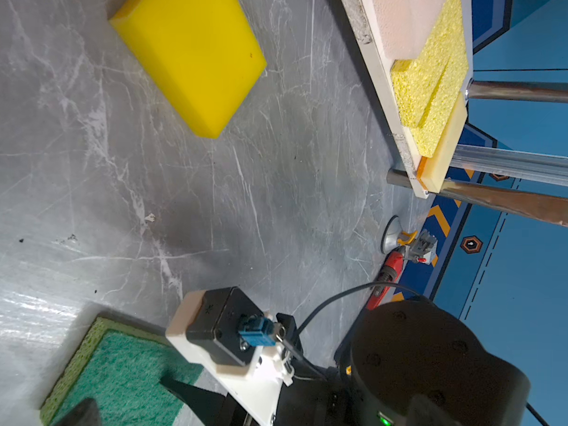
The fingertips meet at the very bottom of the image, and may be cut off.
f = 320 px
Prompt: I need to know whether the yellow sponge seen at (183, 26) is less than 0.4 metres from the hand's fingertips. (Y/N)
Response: Y

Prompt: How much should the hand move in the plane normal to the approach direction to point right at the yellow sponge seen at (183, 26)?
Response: left 0.039 metres, up 0.107 metres

